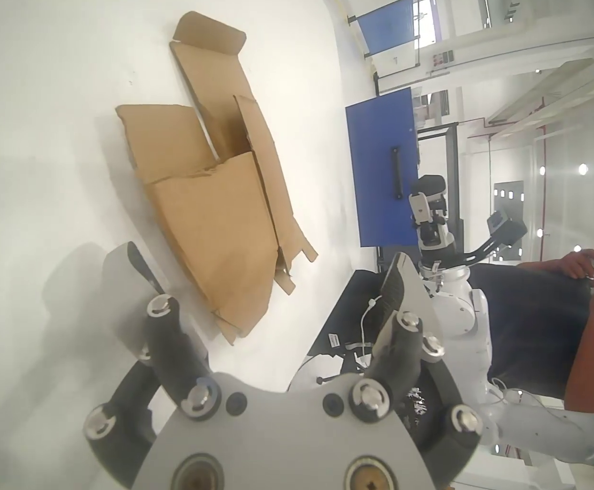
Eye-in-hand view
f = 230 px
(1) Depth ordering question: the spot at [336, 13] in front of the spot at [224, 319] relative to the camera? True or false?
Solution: False.
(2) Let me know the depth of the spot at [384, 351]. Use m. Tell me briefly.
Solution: 0.078 m from the camera.
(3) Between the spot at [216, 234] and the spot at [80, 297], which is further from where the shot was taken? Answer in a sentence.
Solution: The spot at [216, 234] is further.
